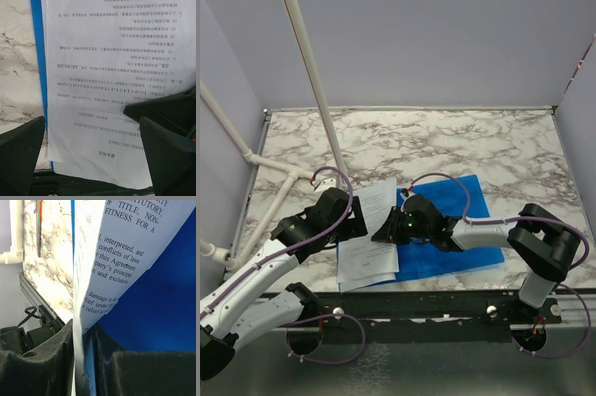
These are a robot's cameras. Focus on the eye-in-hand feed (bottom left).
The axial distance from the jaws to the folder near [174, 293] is 1.5 centimetres.
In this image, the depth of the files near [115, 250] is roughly 8.8 centimetres.
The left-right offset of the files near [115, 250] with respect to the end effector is 1.9 centimetres to the right.
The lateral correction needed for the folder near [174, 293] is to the right.
